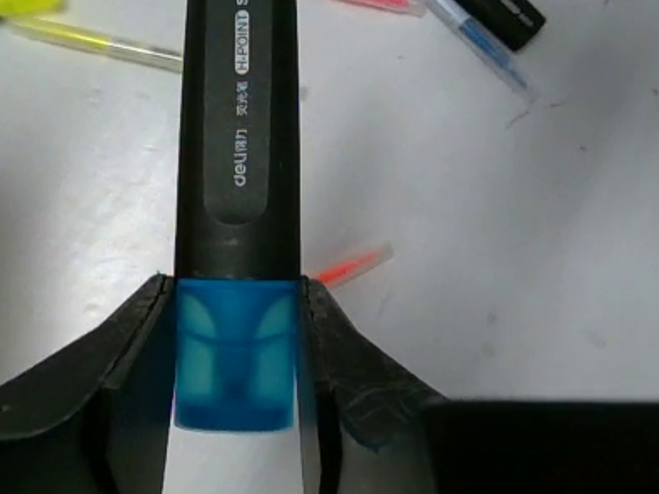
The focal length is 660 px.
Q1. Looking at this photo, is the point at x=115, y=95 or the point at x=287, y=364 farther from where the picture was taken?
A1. point at x=115, y=95

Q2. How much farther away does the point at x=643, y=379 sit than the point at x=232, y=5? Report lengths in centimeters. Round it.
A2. 20

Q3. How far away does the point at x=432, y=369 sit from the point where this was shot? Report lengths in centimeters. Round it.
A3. 33

